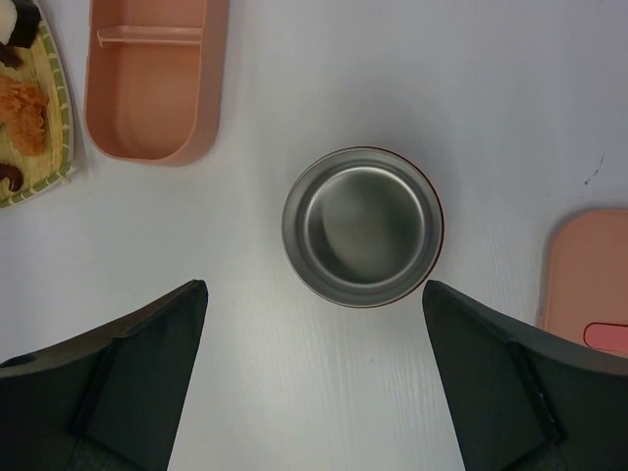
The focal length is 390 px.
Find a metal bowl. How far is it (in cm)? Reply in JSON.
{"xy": [363, 228], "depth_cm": 31.0}
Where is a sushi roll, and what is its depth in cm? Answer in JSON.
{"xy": [21, 31], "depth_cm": 33.8}
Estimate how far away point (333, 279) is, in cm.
31.1
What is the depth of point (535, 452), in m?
0.075
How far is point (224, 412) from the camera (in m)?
0.346
